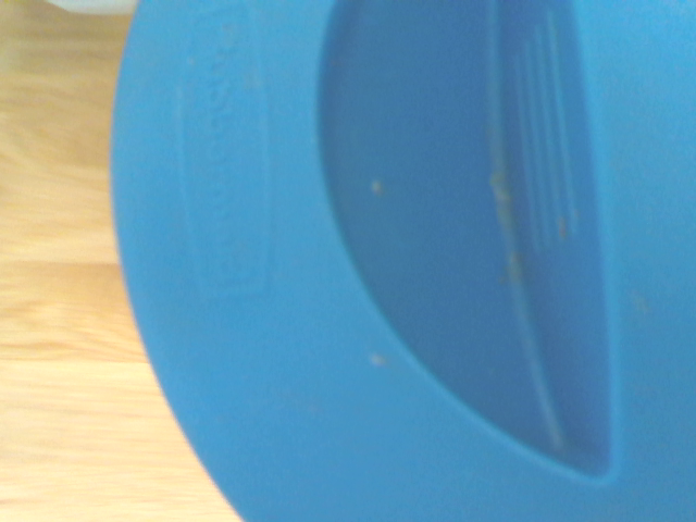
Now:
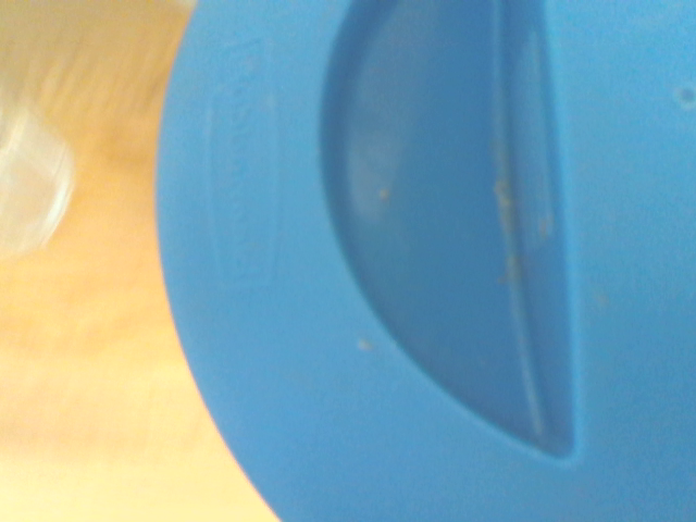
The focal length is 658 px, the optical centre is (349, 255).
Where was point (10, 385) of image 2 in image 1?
out of view
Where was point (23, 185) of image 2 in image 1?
out of view
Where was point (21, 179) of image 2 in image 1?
out of view
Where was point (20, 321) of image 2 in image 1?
out of view
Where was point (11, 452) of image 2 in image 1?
out of view
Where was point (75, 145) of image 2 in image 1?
out of view
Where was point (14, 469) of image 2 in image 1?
out of view
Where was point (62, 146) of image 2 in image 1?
out of view
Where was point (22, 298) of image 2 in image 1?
out of view
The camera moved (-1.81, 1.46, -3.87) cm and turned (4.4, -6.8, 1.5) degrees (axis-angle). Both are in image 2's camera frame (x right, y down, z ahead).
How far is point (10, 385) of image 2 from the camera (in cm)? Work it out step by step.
In image 1: out of view, so can't triangulate
Depth ≈ 38.5 cm
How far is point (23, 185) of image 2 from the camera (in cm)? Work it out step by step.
In image 1: out of view, so can't triangulate
Depth ≈ 40.5 cm
